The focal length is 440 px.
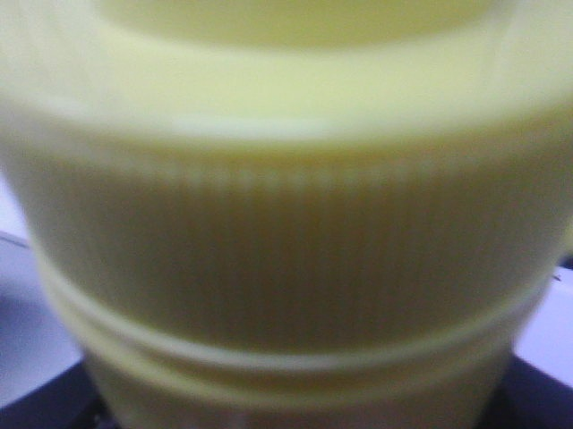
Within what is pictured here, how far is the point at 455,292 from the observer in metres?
0.190

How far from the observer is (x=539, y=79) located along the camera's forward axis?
29.9 cm

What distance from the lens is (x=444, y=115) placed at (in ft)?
0.870

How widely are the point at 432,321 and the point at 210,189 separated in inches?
3.63

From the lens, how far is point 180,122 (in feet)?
0.823

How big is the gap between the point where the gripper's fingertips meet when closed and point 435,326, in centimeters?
6.6

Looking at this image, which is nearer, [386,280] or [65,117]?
[386,280]

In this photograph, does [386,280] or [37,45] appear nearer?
[386,280]

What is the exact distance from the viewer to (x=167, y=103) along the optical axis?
267mm

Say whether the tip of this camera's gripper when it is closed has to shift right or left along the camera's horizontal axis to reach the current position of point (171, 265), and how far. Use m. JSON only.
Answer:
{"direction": "left", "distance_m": 0.028}

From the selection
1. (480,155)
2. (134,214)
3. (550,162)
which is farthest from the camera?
(550,162)

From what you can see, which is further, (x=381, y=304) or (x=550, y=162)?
(x=550, y=162)

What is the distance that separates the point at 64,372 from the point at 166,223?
37mm

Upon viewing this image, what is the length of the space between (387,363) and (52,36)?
0.981 ft

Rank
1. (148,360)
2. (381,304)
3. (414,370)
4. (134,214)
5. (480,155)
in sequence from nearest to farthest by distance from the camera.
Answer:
(414,370) → (381,304) → (148,360) → (134,214) → (480,155)

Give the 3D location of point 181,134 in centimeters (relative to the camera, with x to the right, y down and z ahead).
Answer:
(-4.8, -3.3, 20.6)

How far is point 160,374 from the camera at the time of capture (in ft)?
0.263

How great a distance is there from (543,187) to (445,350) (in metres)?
0.167

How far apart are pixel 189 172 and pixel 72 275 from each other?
6.8 centimetres

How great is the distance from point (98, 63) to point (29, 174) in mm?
96

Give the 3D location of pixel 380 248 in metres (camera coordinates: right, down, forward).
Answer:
(0.023, 0.010, 0.102)

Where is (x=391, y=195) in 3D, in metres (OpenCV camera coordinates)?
(0.029, -0.002, 0.118)

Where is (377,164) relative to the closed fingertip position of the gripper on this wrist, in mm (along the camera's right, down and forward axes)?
(25, -44, 16)

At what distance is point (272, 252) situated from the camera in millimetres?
91

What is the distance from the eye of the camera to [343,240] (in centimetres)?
9.7

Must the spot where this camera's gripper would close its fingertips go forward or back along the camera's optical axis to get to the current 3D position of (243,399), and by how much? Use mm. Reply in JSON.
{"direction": "back", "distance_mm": 27}

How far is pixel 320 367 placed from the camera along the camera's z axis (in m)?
0.080
